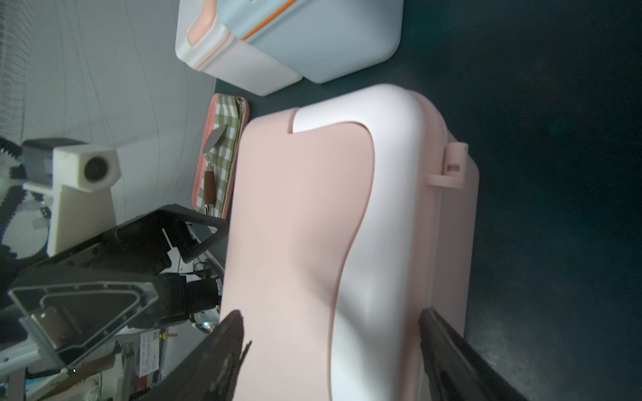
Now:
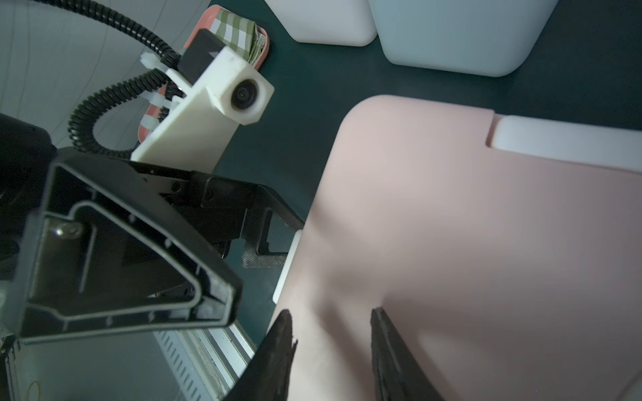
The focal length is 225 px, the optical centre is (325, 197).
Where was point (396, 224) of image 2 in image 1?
[253, 203]
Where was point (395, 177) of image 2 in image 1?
[251, 177]
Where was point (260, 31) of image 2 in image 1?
[240, 99]
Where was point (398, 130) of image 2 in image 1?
[249, 150]
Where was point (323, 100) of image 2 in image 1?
hidden
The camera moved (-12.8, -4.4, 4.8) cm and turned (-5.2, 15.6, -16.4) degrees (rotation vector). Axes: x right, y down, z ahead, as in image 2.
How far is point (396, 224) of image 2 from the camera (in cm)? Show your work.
Same point in image 1: (253, 203)
Lens distortion: small
With the camera's turn undone = (253, 203) rotated by (5.2, -15.6, 16.4) degrees = (182, 149)
Parallax in x = 182 - 396 = -214 px
Pixels from centre = 182 - 325 = -143 px
Depth = (focal length × move right - pixels from centre × move ahead) / parallax = (225 × (-12.8) - (-143) × 4.8) / (-214) = (-2880 - (-686.4)) / (-214) = -2193.6 / (-214) = 10.3 cm
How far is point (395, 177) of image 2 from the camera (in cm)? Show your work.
Same point in image 1: (251, 177)
Lens distortion: small
With the camera's turn undone = (251, 177) rotated by (5.2, -15.6, 16.4) degrees = (187, 119)
Parallax in x = 187 - 395 = -208 px
Pixels from centre = 187 - 325 = -138 px
Depth = (focal length × move right - pixels from centre × move ahead) / parallax = (225 × (-12.8) - (-138) × 4.8) / (-208) = (-2880 - (-662.4)) / (-208) = -2217.6 / (-208) = 10.7 cm
